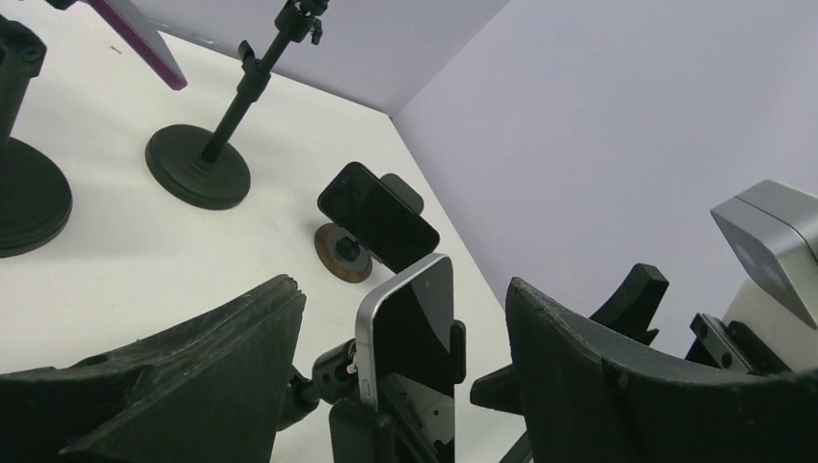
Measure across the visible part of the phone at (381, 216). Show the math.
Physical size: about 7.2 cm
Edge pixels: (359, 242), (398, 198)
Size in pixels = sqrt((398 - 359)^2 + (242 - 198)^2) = 59 px
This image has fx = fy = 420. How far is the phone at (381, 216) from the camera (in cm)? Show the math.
Depth = focal length * physical size / size in pixels = 420 * 7.2 / 59 = 51.3 cm
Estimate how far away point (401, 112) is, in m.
1.005
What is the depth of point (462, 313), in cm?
70.4
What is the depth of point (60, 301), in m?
0.305
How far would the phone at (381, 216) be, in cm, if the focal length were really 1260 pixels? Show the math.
Depth = focal length * physical size / size in pixels = 1260 * 7.2 / 59 = 153.8 cm
